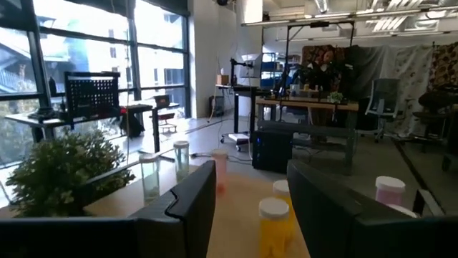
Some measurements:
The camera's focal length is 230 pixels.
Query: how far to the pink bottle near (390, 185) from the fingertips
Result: That's about 0.214 m.
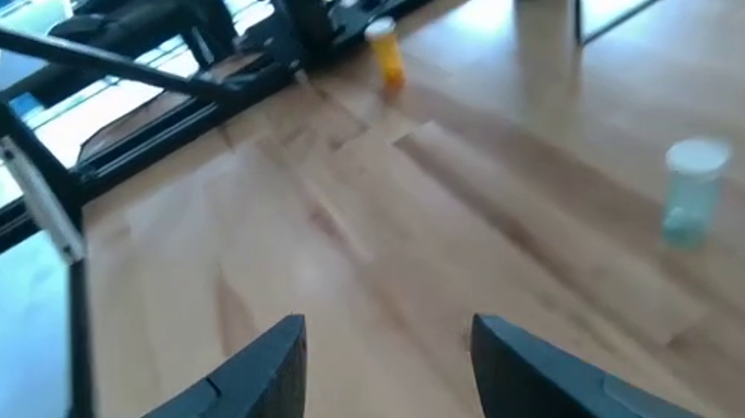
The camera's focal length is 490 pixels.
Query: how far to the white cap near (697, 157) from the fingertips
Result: That's about 0.234 m.
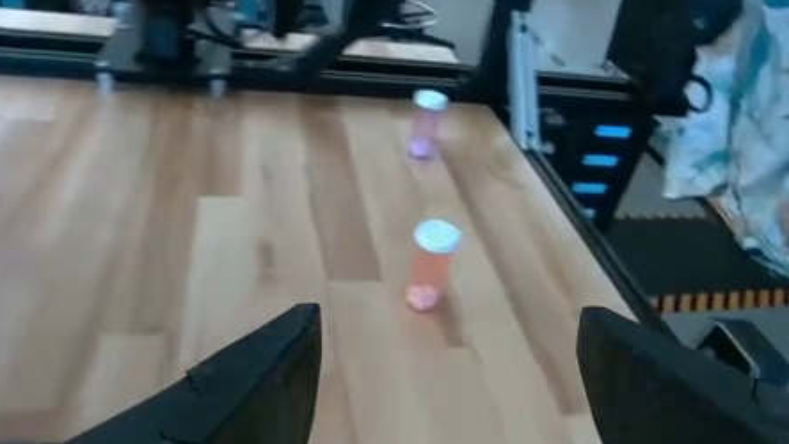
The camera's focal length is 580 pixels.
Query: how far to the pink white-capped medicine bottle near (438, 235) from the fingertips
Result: That's about 0.258 m.
